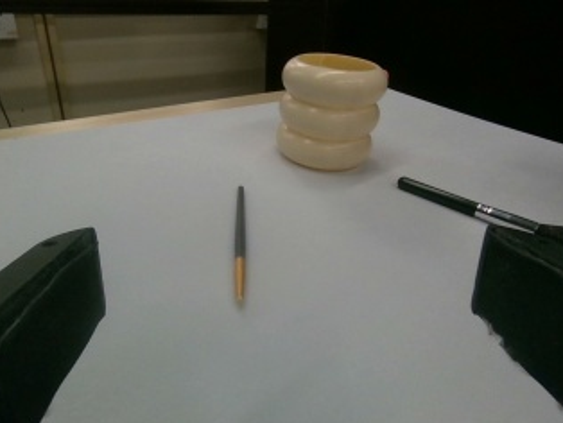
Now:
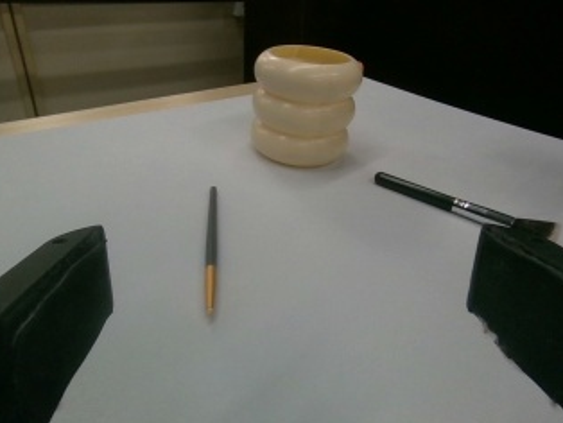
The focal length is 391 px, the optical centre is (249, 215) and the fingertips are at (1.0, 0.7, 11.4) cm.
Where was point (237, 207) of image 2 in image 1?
[264, 206]
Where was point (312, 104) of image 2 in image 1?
[338, 109]
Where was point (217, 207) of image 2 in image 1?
[245, 205]
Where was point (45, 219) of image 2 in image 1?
[70, 215]
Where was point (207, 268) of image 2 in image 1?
[236, 260]
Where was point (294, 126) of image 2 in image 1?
[320, 130]
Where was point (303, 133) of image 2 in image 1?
[329, 137]
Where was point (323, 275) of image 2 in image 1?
[347, 272]
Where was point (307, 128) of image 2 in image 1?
[332, 132]
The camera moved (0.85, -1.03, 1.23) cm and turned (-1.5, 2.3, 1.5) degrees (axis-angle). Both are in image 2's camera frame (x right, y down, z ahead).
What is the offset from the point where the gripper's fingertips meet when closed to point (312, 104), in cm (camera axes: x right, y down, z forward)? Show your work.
Match in image 1: (338, 109)
Lens distortion: small
Without the rotation = (338, 109) rotated by (1.5, -2.3, -1.5) degrees = (319, 97)
Shift in x = 319 - 312 = 7 px, too small to triangulate
Estimated depth ≈ 35.1 cm
Right of the camera = (x - centre x) * depth / focal length = (312 - 249) * 35.1 / 391 = 5.7 cm
Down from the camera = (y - centre y) * depth / focal length = (104 - 215) * 35.1 / 391 = -10.0 cm
Offset = (right, down, depth) - fingertips = (5.7, -10.0, 35.1) - (1.0, 0.7, 11.4) = (4.7, -10.7, 23.7) cm
Would the fingertips close on that exact spot? no
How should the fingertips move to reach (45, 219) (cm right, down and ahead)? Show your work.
Match in image 1: (70, 215)
Lens distortion: small
Without the rotation = (70, 215) rotated by (1.5, -2.3, -1.5) degrees = (51, 210)
Shift in y = 210 - 219 = -9 px, too small to triangulate
Estimated depth ≈ 29.1 cm
Right of the camera = (x - centre x) * depth / focal length = (45 - 249) * 29.1 / 391 = -15.2 cm
Down from the camera = (y - centre y) * depth / focal length = (219 - 215) * 29.1 / 391 = 0.3 cm
Offset = (right, down, depth) - fingertips = (-15.2, 0.3, 29.1) - (1.0, 0.7, 11.4) = (-16.2, -0.4, 17.7) cm
Would the fingertips close on that exact spot? no
